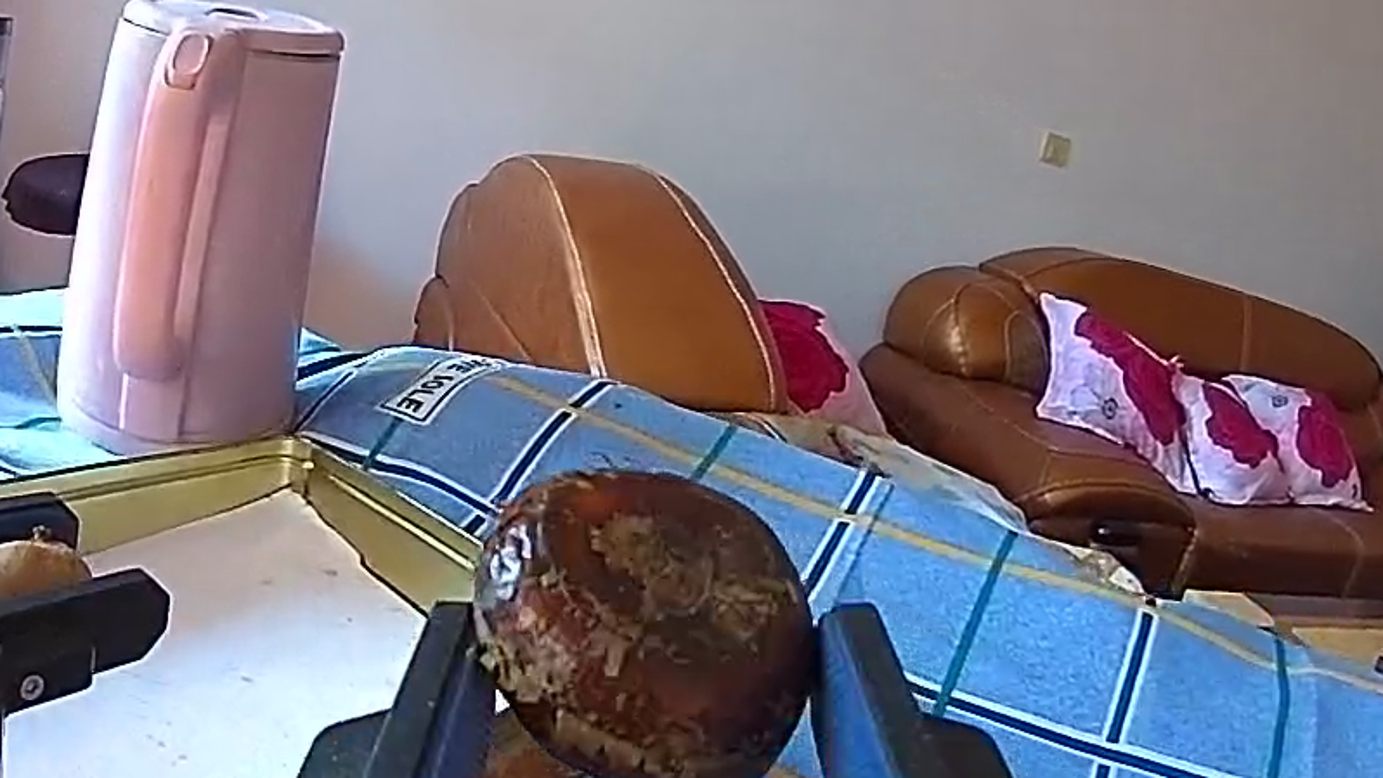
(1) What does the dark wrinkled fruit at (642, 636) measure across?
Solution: Approximately 1.5 in.
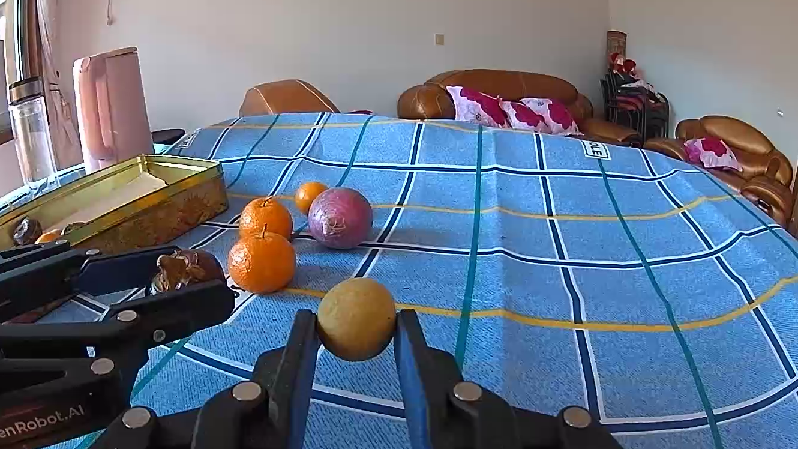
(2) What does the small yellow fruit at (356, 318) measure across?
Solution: Approximately 0.9 in.
